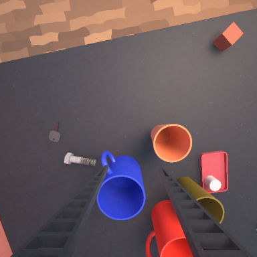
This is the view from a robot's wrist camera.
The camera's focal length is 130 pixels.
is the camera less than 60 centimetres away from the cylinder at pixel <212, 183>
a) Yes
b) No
a)
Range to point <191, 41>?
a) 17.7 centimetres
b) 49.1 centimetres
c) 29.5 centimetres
c)
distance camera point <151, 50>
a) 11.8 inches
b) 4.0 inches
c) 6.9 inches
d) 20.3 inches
a)
